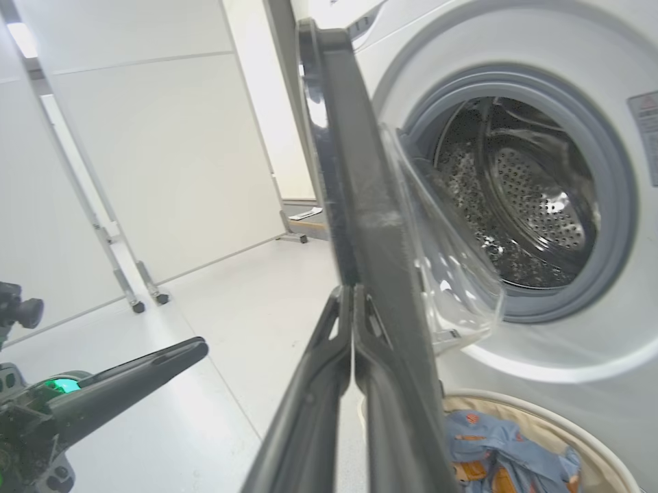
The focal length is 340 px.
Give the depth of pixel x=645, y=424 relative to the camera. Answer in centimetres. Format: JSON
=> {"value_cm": 33.1}
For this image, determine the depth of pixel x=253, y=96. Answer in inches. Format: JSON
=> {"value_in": 86.2}
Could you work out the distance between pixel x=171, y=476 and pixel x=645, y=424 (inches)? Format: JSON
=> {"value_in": 34.8}
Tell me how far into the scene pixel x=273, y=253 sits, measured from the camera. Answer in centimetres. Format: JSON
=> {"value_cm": 228.1}
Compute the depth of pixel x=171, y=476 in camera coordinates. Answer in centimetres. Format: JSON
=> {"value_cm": 76.4}
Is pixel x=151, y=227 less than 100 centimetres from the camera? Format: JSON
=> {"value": false}
